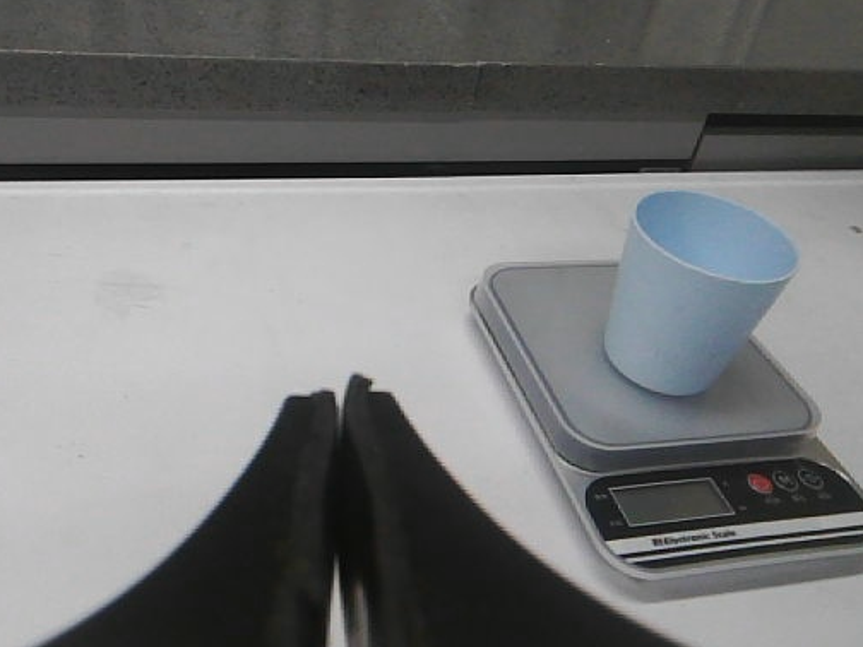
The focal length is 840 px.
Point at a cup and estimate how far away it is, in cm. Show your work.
Pixel: (680, 322)
Opposite edges: (664, 393), (728, 201)
Apparent span = sqrt((728 - 664)**2 + (393 - 201)**2) = 202 px
True span ~ 10.2 cm
Distance from the camera = focal length * true span / apparent span = 840 * 10.2 / 202 = 42.4 cm
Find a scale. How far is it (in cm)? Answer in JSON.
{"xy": [718, 480], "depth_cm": 40.5}
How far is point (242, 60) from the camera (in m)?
0.569
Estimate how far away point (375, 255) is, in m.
0.565
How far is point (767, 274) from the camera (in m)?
0.402
